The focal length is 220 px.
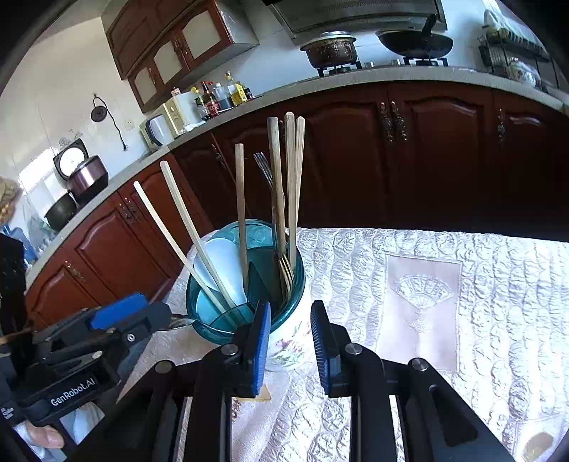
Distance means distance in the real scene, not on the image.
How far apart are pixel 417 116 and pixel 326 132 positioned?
345mm

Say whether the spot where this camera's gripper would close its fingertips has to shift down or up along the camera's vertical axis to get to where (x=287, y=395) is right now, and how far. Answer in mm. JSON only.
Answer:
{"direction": "down", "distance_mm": 124}

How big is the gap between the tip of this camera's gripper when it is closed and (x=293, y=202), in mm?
78

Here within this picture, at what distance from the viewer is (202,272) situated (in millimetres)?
218

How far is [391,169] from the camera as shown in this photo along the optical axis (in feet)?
2.356

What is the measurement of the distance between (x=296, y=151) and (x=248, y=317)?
0.572ft

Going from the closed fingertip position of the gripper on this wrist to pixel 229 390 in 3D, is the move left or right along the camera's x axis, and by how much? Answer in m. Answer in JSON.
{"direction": "left", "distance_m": 0.020}

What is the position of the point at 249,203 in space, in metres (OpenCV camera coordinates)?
(-0.207, -0.269, 1.178)

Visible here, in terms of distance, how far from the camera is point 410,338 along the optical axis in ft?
0.675

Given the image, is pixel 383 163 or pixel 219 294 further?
pixel 383 163

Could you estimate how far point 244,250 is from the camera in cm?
22.8

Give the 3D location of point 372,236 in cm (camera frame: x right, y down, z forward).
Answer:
(11.3, -2.2, 27.3)

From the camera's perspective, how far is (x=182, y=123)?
113.4 cm

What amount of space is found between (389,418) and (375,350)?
0.193 meters

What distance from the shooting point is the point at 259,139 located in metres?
0.861

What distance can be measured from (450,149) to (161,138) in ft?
5.001

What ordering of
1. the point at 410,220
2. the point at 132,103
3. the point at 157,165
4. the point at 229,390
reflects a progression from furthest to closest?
the point at 132,103, the point at 157,165, the point at 410,220, the point at 229,390

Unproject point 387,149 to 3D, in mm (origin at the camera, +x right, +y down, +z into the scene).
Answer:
(365, -374, 670)

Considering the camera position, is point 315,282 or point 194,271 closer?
point 194,271

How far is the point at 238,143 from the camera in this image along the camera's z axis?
0.912m

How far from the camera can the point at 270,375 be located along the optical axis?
0.236 meters

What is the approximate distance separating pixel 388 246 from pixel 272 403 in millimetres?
237

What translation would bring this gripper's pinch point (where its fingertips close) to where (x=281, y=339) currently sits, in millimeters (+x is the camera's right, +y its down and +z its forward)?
(-6, 36, 44)

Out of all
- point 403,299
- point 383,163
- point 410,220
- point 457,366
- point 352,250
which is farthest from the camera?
point 410,220

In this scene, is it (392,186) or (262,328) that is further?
(392,186)

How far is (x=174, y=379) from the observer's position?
6.6cm

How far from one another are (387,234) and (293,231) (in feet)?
0.521
